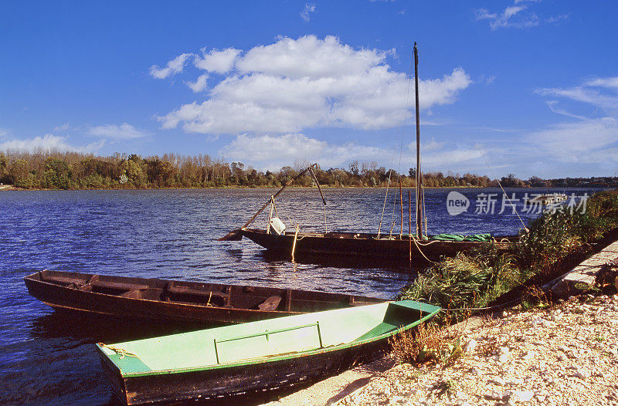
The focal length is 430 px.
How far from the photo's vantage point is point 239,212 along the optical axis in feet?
209

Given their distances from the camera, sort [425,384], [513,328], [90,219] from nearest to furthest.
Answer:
[425,384]
[513,328]
[90,219]

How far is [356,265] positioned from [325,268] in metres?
1.72

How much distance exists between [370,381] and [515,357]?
2178mm

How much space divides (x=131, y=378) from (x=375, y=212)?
59.1 m

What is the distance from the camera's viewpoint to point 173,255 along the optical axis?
26.8 metres

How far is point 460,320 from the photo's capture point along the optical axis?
9.70m

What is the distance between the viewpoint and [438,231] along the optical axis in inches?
1542

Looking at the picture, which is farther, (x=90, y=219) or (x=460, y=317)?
(x=90, y=219)

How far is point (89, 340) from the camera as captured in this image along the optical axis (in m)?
12.1

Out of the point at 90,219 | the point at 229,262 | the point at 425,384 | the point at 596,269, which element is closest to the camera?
the point at 425,384

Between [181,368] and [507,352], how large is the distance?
5009 mm

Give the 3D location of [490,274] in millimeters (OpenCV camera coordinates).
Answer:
(4926, 1935, 11594)

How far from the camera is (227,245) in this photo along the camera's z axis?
31.1 meters

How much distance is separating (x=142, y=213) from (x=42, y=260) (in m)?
38.0

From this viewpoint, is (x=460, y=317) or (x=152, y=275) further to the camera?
(x=152, y=275)

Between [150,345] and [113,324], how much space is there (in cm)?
622

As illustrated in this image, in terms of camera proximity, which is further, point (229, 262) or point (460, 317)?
point (229, 262)

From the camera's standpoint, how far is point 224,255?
27250 mm

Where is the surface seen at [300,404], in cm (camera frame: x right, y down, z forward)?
(-14, 323, 687)

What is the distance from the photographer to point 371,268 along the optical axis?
22.4m

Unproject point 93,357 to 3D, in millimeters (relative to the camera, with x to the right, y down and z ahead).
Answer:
(-5504, 3962, 10953)

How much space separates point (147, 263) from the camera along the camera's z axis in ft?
78.7
